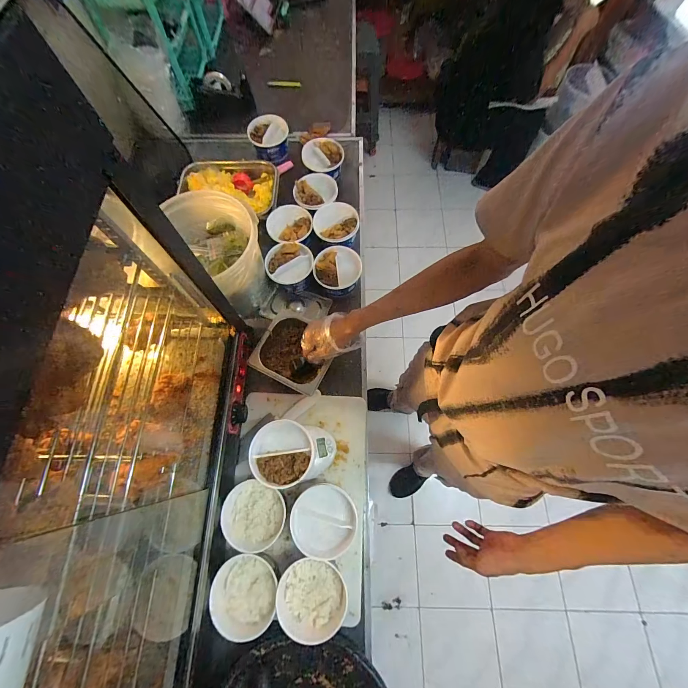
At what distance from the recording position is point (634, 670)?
120.0 cm

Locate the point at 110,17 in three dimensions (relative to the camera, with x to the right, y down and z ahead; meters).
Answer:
(-0.658, -0.922, 0.844)

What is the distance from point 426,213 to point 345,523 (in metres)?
1.937

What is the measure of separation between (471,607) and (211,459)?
1.331m

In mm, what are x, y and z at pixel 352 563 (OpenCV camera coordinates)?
(18, 449, 612)

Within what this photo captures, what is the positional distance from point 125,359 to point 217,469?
0.320m

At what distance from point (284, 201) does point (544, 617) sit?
6.178ft

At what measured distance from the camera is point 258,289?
0.769 m

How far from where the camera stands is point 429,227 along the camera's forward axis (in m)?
2.001

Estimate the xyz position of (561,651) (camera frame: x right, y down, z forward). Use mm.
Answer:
(876, 1243, 1206)

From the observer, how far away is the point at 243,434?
2.297 feet

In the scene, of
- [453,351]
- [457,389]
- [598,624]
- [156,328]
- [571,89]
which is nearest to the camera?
[457,389]

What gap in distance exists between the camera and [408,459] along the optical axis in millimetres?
1408

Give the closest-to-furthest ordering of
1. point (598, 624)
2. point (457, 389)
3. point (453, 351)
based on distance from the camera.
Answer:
point (457, 389), point (453, 351), point (598, 624)

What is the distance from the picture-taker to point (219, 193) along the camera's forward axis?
677 mm

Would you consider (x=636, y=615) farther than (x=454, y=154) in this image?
No

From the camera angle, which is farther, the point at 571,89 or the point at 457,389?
the point at 571,89

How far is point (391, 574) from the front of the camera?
1.270 meters

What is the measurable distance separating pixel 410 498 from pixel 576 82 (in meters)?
2.470

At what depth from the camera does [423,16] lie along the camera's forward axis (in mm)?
1629

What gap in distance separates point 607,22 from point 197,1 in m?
1.935

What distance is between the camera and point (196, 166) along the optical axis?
3.011ft

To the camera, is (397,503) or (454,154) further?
(454,154)
